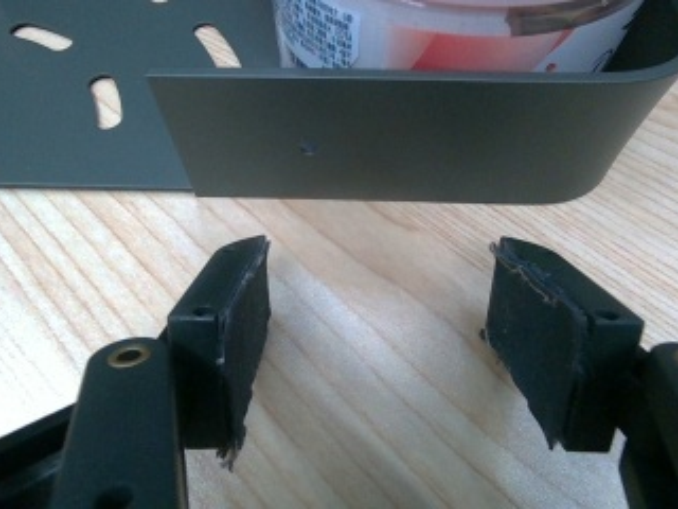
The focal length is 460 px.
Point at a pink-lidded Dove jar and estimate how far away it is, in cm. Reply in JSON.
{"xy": [501, 37], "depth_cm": 8.7}
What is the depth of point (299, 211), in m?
0.12
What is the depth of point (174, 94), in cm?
9.6
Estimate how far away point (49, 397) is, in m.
0.10
